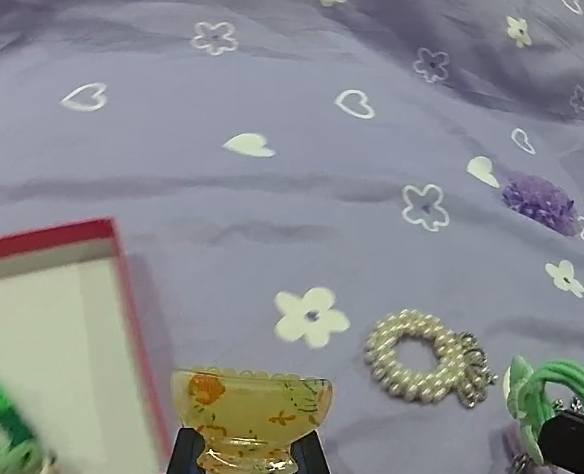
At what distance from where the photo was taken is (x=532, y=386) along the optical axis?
5.78 inches

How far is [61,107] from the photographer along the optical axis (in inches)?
13.11

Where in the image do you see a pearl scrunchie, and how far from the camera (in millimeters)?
(424, 356), 254 millimeters

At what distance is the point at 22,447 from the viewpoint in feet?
0.498

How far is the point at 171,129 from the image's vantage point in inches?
13.50

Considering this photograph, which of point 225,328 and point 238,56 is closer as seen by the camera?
point 225,328

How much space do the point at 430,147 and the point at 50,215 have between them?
345 millimetres

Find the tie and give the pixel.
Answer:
(557, 389)

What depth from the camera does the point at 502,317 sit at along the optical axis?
0.294 metres

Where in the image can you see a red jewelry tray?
[122, 295]

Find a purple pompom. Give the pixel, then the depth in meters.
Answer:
[539, 200], 0.387 meters

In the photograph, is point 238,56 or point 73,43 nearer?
point 73,43

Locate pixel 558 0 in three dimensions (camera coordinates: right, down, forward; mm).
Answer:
(378, -355, 509)

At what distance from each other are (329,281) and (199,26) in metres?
0.299

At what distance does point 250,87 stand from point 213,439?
1.154 ft

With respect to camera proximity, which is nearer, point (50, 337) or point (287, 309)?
point (50, 337)

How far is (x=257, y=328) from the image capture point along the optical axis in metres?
0.245

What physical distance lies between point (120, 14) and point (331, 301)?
33.9 centimetres

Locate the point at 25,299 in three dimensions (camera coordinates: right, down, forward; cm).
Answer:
(-15.1, 3.0, 22.9)

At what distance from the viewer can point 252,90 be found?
0.402m

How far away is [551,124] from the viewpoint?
1.802 ft
